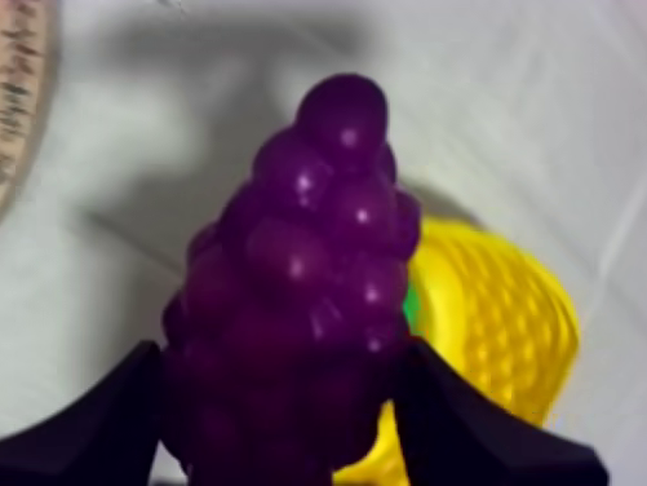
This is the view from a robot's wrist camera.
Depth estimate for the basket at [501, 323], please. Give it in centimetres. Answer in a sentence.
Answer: The basket at [501, 323] has a depth from the camera of 30.9 centimetres.
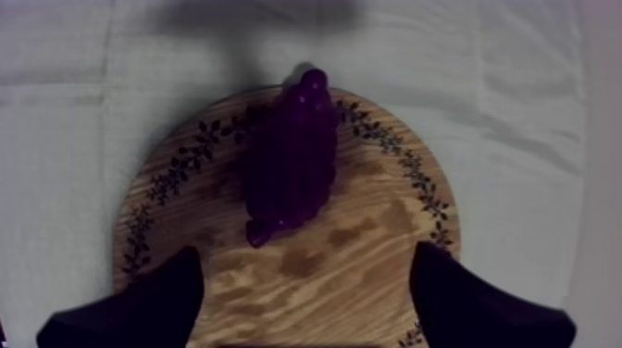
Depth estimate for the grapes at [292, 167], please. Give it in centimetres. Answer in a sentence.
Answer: The grapes at [292, 167] has a depth from the camera of 23.1 centimetres.
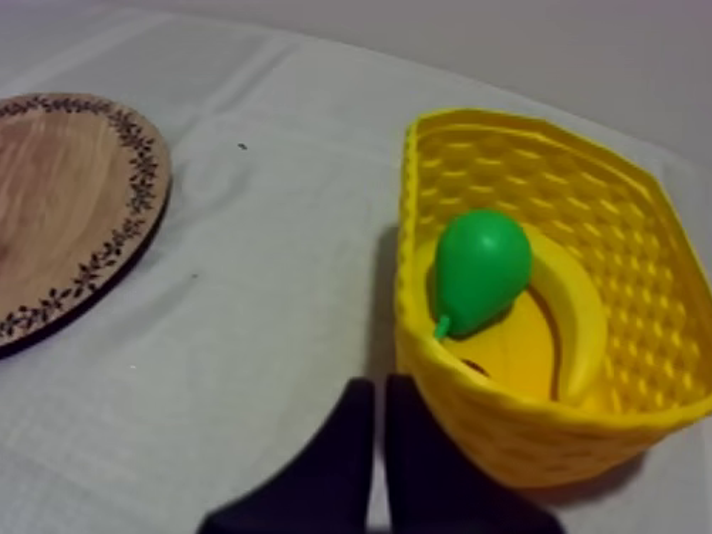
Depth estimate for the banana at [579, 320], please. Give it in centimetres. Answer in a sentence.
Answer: The banana at [579, 320] has a depth from the camera of 32.8 centimetres.
